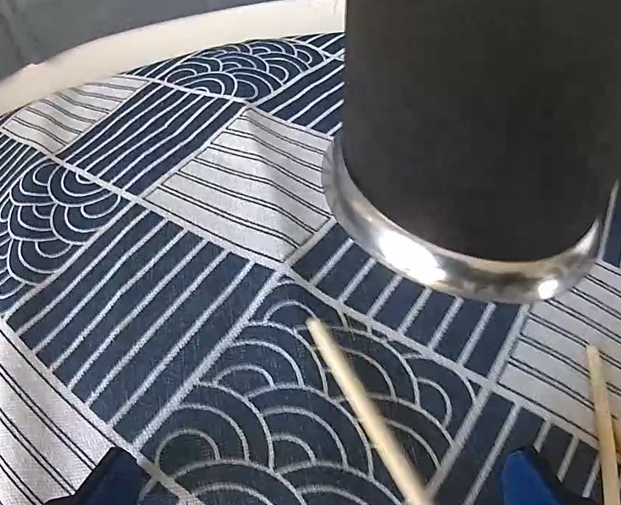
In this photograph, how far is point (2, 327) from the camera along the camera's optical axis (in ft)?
0.452

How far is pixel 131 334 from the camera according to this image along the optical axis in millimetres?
135

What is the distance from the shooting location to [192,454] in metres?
0.110

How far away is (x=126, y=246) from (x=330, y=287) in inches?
3.08

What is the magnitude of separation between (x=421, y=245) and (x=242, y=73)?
15.2 cm

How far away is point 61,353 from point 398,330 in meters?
0.110

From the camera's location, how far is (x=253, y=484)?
0.104 meters

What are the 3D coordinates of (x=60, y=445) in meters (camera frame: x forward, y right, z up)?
(0.110, -0.076, -0.054)

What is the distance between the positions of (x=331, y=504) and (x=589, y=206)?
123mm

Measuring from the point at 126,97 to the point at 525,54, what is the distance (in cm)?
21.5

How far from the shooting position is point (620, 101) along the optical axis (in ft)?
0.312

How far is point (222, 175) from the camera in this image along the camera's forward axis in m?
0.181

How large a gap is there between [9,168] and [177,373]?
0.551 ft

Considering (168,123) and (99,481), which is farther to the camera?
(168,123)

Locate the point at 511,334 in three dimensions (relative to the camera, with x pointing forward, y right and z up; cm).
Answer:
(13.1, 6.4, -2.4)

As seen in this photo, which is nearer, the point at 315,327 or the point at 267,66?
the point at 315,327

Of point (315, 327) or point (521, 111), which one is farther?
point (315, 327)

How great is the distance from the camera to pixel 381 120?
0.129 m

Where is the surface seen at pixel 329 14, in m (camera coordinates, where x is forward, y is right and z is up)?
(0.317, 0.014, 0.187)

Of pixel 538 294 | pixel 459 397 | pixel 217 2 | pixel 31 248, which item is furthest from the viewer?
pixel 217 2

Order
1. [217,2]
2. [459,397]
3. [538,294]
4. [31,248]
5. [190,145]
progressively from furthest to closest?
[217,2], [190,145], [31,248], [538,294], [459,397]

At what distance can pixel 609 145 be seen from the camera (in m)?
0.108

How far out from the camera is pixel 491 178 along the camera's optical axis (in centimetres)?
11.8
